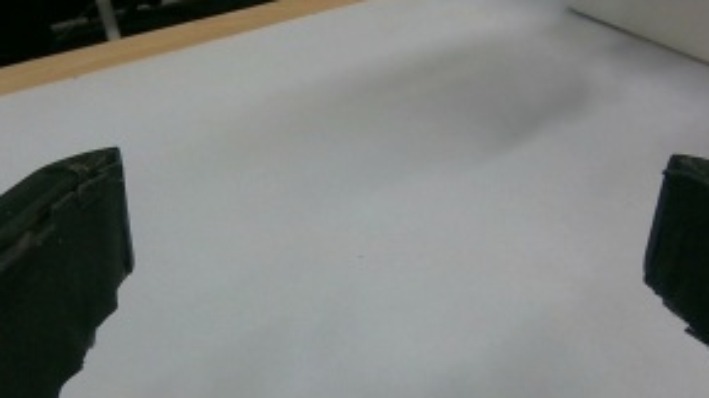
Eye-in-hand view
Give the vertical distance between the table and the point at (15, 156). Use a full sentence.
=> Relative to the table, the height of the point at (15, 156) is 0.0 centimetres.
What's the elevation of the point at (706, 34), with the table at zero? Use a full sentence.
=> The point at (706, 34) is 2.2 centimetres above the table.
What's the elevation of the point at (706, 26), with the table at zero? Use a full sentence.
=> The point at (706, 26) is 2.7 centimetres above the table.
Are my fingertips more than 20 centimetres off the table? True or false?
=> False
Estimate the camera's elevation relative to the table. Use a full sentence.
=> The lens's height over the table is 17.9 centimetres.
